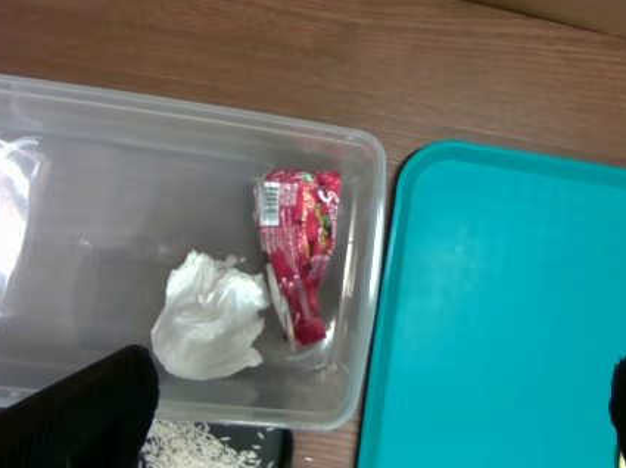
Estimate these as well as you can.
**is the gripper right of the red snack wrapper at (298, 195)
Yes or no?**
yes

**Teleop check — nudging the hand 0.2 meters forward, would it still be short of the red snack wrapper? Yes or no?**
yes

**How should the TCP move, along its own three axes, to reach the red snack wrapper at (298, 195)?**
left by 0.068 meters, down by 0.085 meters, forward by 0.266 meters

